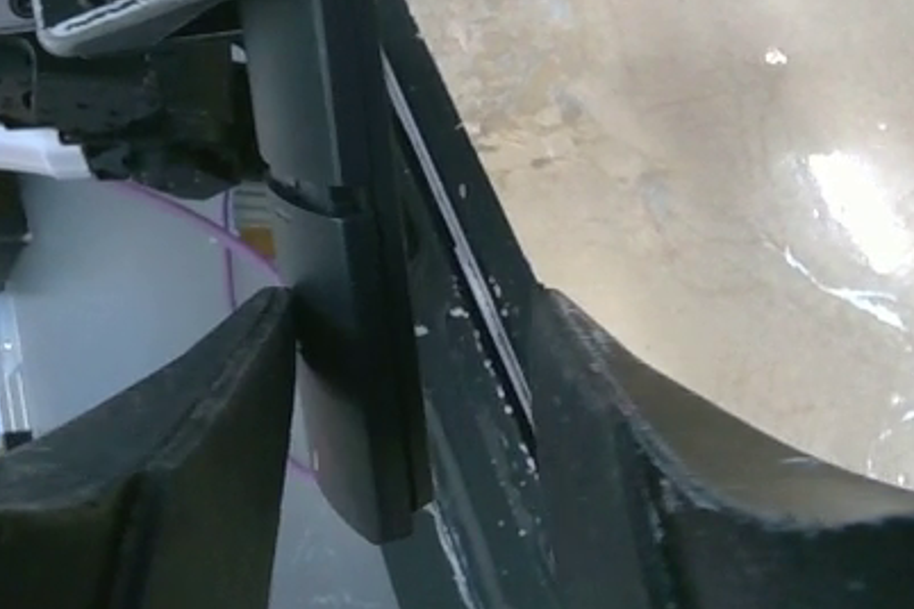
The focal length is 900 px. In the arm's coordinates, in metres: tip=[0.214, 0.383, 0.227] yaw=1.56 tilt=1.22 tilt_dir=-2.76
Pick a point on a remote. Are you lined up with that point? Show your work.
Remote: pixel (339, 92)
Going straight down, the gripper lands at: (879, 327)
Gap right in the image ≈ 0.018 m (measured in the arm's xy plane; from this camera angle, the point appears left of the landing spot)
Gap up in the image ≈ 0.026 m
Image right, in the arm's axes = (cos(yaw), sin(yaw)) = (cos(1.56), sin(1.56)) = (0.011, 1.000)
Image up, in the arm's axes = (-sin(yaw), cos(yaw)) = (-1.000, 0.011)
Move = gap right * image right + gap up * image up = 0.018 * (0.011, 1.000) + 0.026 * (-1.000, 0.011) = (-0.026, 0.018) m
Goal = tip + move = (0.214, 0.383) + (-0.026, 0.018) = (0.188, 0.401) m
Distance to move = sqrt((-0.026)^2 + 0.018^2) = 0.032 m
Lined up (within 0.02 m)? 0.032 >= 0.02, so no
